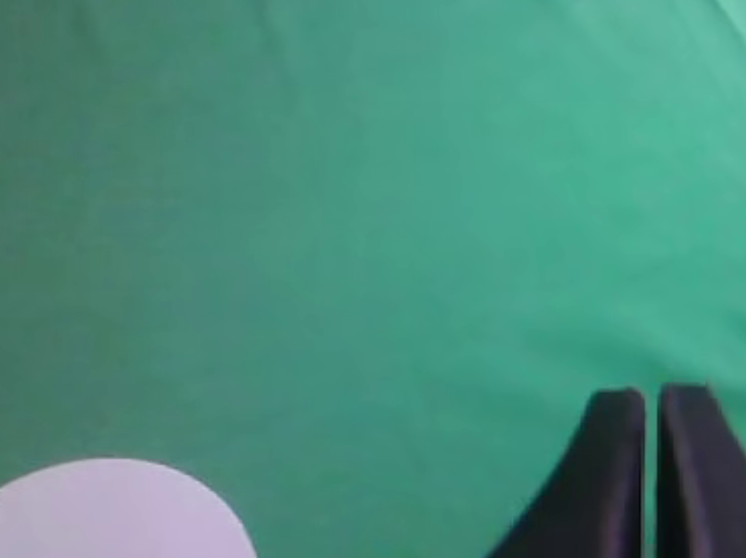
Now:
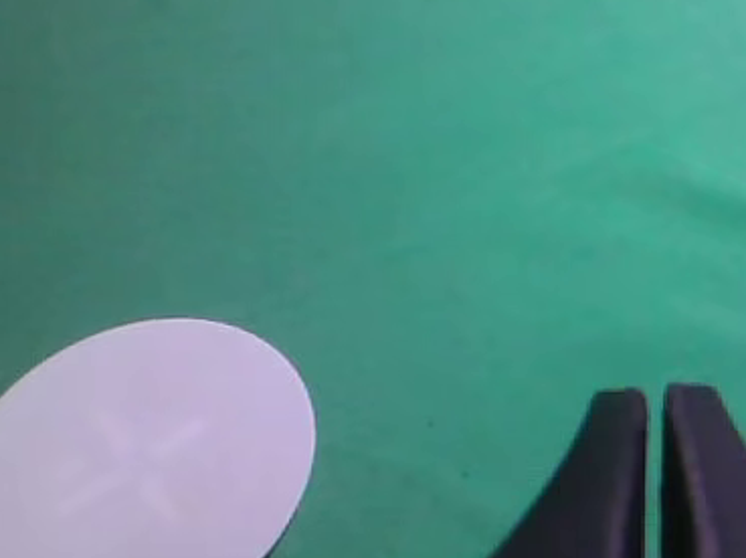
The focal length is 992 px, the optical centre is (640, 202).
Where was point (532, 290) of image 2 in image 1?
[486, 451]
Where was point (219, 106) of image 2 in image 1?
[160, 186]
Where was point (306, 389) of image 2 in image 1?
[254, 543]
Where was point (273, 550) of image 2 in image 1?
out of view
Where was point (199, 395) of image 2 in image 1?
[144, 545]
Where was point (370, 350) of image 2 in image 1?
[321, 504]
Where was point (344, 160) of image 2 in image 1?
[297, 273]
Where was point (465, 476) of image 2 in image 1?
out of view
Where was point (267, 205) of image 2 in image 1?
[214, 318]
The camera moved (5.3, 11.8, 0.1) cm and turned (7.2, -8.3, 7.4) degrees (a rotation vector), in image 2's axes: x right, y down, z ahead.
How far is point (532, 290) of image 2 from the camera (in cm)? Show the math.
In image 1: (486, 451)
Lens distortion: small
Corrected for the turn = (486, 451) rotated by (-7.2, 8.3, -7.4) degrees = (670, 595)
Disparity in y = 595 - 290 = 305 px
Pixels from centre = 595 - 202 = 393 px
Depth = (focal length * move down - pixels from centre * move ahead) / disparity = (992 * 11.8 - 393 * 0.1) / 305 = (11705.6 - 39.3) / 305 = 11666.3 / 305 = 38.3 cm
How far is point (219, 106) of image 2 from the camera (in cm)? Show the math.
In image 1: (160, 186)
Lens distortion: small
Corrected for the turn = (160, 186) rotated by (-7.2, 8.3, -7.4) degrees = (333, 359)
Disparity in y = 359 - 106 = 253 px
Pixels from centre = 359 - 202 = 157 px
Depth = (focal length * move down - pixels from centre * move ahead) / disparity = (992 * 11.8 - 157 * 0.1) / 253 = (11705.6 - 15.7) / 253 = 11689.9 / 253 = 46.2 cm
